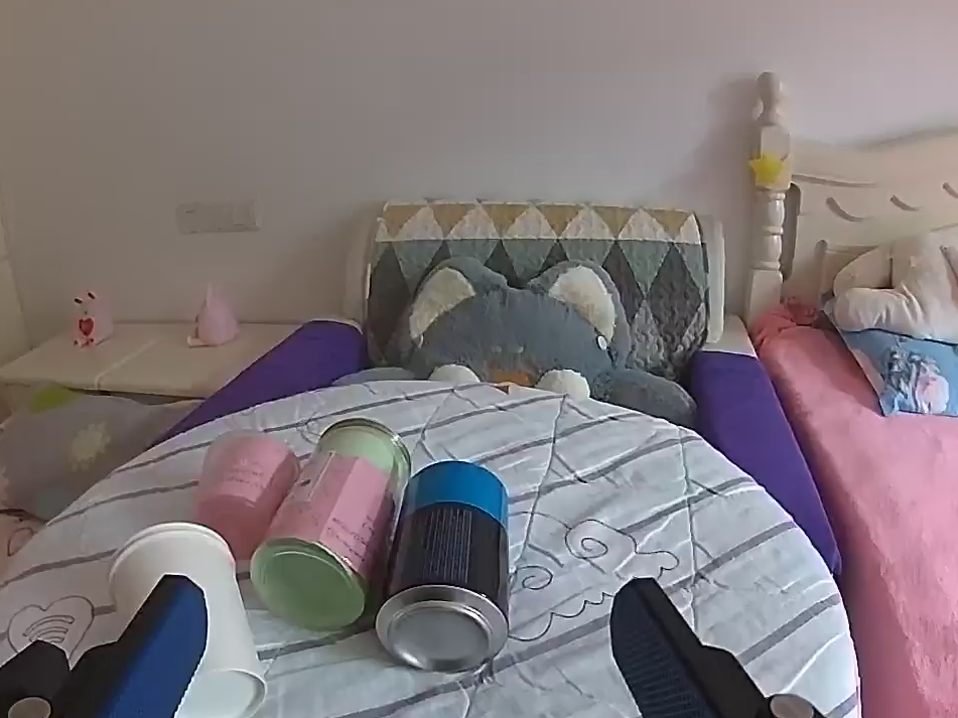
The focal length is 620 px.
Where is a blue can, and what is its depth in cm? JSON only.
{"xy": [442, 617], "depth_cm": 27.5}
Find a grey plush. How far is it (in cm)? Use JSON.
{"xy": [509, 336], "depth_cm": 101.1}
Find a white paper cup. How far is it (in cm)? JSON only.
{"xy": [229, 686], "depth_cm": 25.4}
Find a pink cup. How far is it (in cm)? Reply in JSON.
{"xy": [246, 477], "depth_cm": 37.8}
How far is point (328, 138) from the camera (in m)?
1.303
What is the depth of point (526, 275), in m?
1.092
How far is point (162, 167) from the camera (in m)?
1.468
